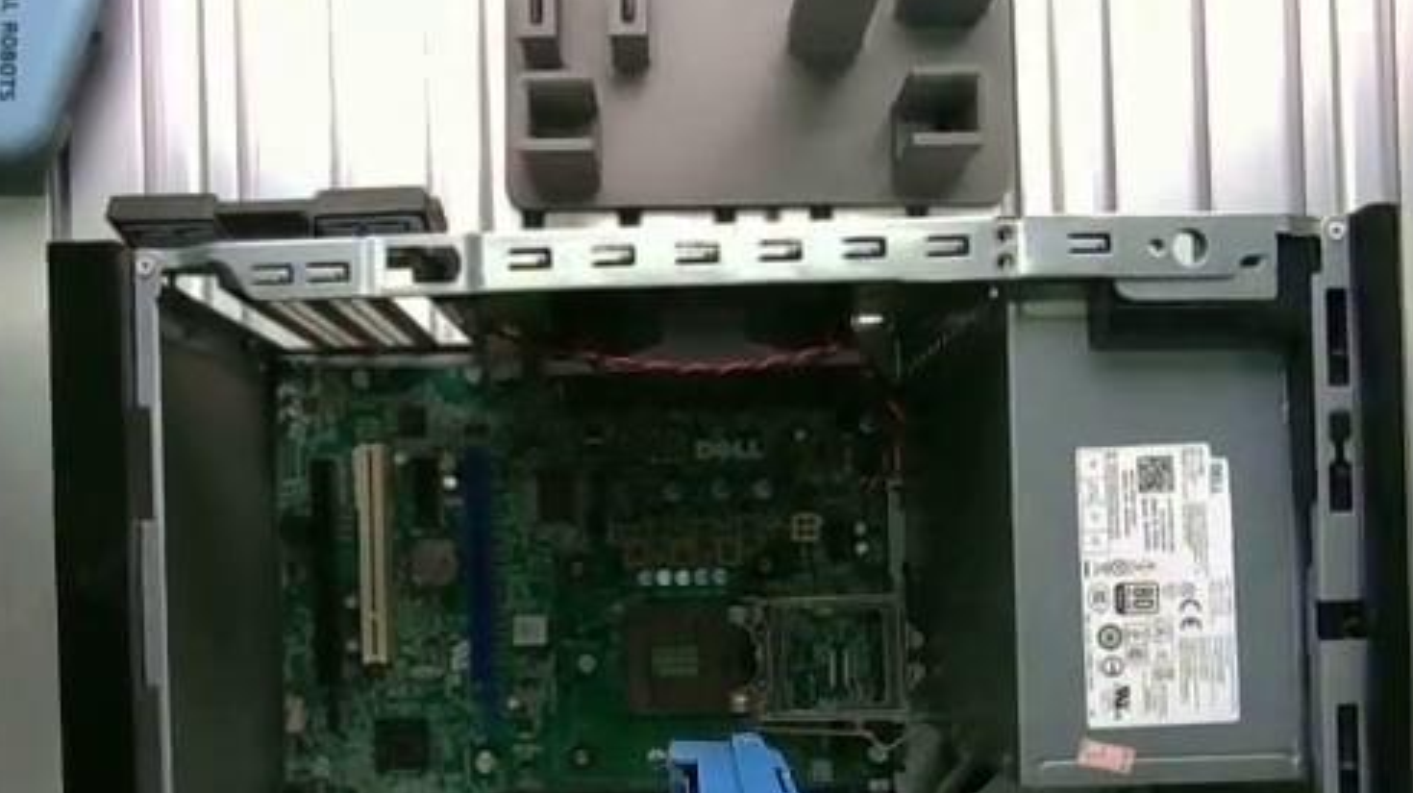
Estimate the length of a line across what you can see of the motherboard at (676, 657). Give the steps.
Actual size ≈ 24.7 cm
Endpoints: (285, 664), (914, 653)
Size in pixels = √((914 - 285)² + (664 - 653)²) = 629 px
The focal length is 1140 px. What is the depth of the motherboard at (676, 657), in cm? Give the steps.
Depth = focal length × actual size / size in pixels = 1140 × 24.7 / 629 = 44.8 cm
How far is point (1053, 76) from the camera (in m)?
0.472
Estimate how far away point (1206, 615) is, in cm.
31.3
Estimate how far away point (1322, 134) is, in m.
0.471
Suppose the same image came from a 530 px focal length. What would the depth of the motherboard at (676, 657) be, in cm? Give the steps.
Depth = focal length × actual size / size in pixels = 530 × 24.7 / 629 = 20.8 cm
